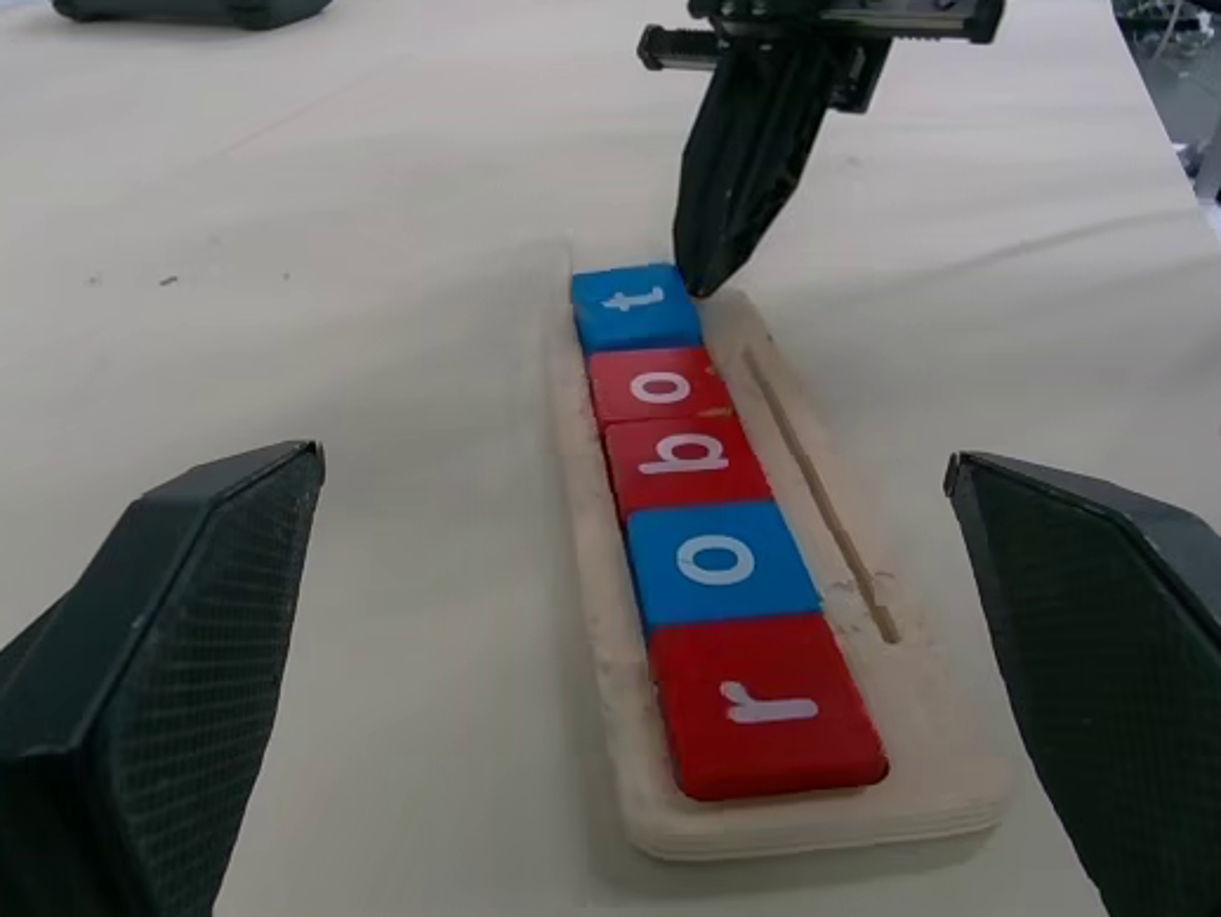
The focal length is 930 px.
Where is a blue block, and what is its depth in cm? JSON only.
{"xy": [722, 559], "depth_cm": 18.5}
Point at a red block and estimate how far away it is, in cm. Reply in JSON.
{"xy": [764, 710], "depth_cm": 15.6}
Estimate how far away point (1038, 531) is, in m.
0.09
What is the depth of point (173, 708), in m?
0.07
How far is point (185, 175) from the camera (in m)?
0.42
